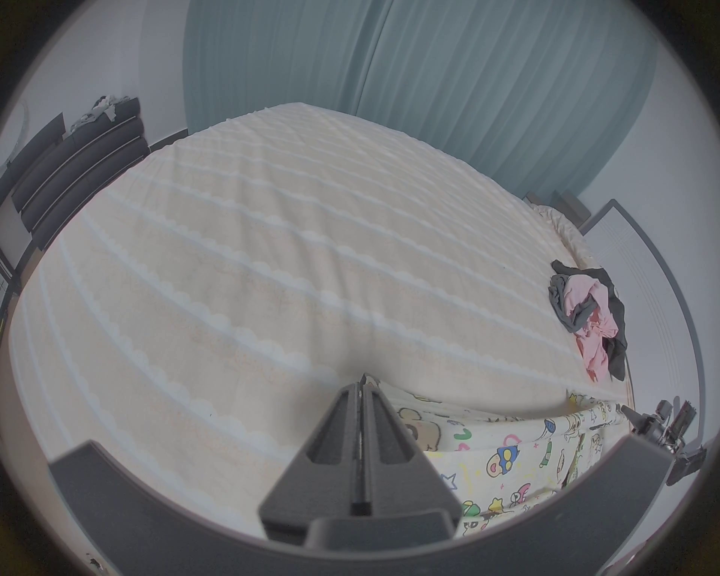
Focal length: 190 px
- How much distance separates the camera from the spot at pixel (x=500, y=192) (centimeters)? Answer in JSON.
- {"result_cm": 70.5}
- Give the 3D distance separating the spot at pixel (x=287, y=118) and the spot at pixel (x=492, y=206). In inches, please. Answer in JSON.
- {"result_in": 32.3}
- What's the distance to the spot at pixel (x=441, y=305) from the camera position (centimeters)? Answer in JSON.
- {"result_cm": 25.2}
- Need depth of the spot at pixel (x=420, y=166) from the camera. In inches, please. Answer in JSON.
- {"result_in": 21.5}
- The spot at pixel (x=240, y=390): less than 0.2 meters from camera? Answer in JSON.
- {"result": true}
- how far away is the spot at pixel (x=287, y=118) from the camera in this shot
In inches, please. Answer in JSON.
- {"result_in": 22.3}
